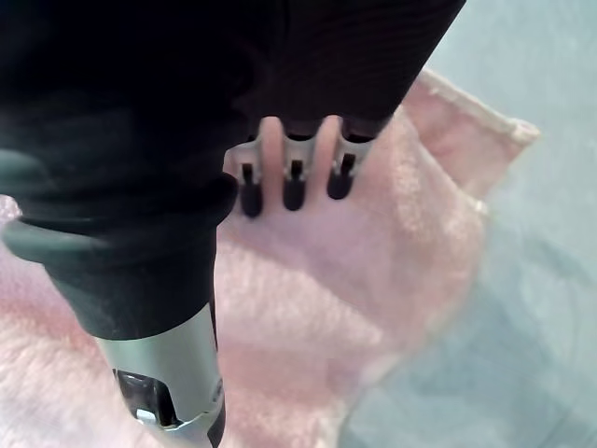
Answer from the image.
The depth of point (325, 95) is 3.1 inches.
The range from the camera to point (575, 347) is 9.6 inches.
From the camera's viewpoint, the closer of point (171, 338) and point (334, 200) is point (171, 338).
